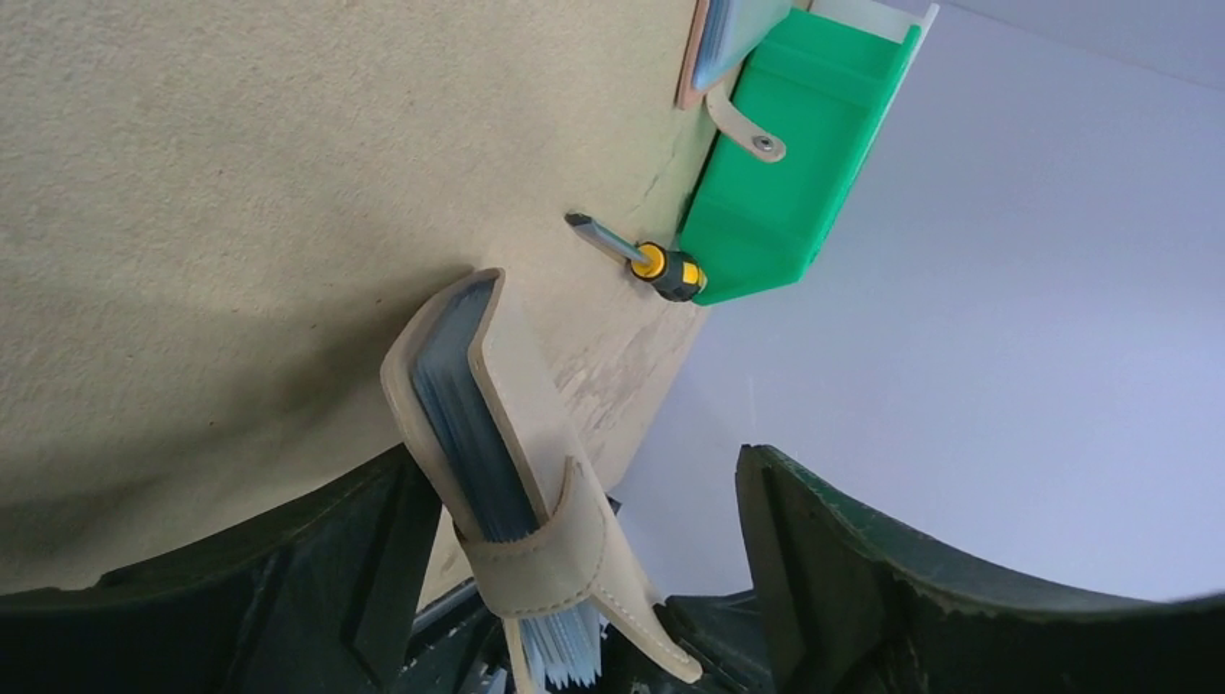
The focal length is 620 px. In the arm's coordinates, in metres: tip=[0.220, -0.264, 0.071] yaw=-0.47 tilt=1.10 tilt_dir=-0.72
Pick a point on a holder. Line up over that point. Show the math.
Holder: pixel (497, 398)
Going straight down, the gripper lands at: (554, 436)
Error right in the image ≈ -0.006 m
Error up in the image ≈ 0.027 m
Image right, in the arm's axes = (cos(yaw), sin(yaw)) = (cos(-0.47), sin(-0.47)) = (0.892, -0.453)
Image up, in the arm's axes = (-sin(yaw), cos(yaw)) = (0.453, 0.892)
Move = error right × image right + error up × image up = -0.006 × (0.892, -0.453) + 0.027 × (0.453, 0.892) = (0.007, 0.027) m
New position = tip + move = (0.220, -0.264) + (0.007, 0.027) = (0.227, -0.237) m
Distance to move = √(0.007² + 0.027²) = 0.028 m
Lined up before moving (within 0.02 m)? 0.028 ≥ 0.02, so no
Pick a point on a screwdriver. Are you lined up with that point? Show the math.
Screwdriver: pixel (637, 253)
Going straight down, the gripper lands at: (554, 436)
Error right in the image ≈ 0.133 m
Error up in the image ≈ -0.102 m, after correcting for the viewing angle (in raw pixels, the point is above the landing spot)
Image right, in the arm's axes = (cos(yaw), sin(yaw)) = (cos(-0.47), sin(-0.47)) = (0.892, -0.453)
Image up, in the arm's axes = (-sin(yaw), cos(yaw)) = (0.453, 0.892)
Move = error right × image right + error up × image up = 0.133 × (0.892, -0.453) + (-0.102) × (0.453, 0.892) = (0.072, -0.151) m
New position = tip + move = (0.220, -0.264) + (0.072, -0.151) = (0.292, -0.415) m
Distance to move = √(0.072² + (-0.151)²) = 0.167 m
Lined up (within 0.02 m)? 0.167 ≥ 0.02, so no
